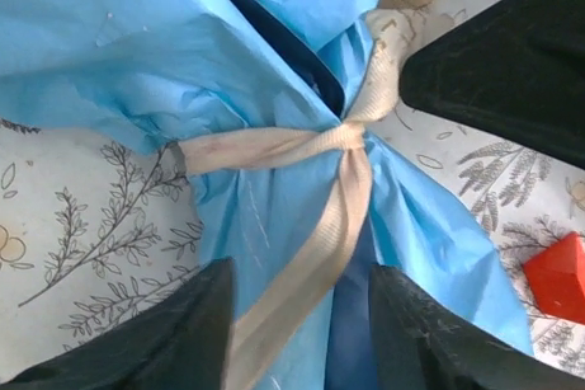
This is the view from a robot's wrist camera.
side shift to align with the cream ribbon seen at (267,146):
0.9 centimetres left
side shift to align with the red block seen at (557,269):
10.8 centimetres right
the cream ribbon seen at (267,146) forward distance from tips along the gripper's pointing direction:
3.0 centimetres
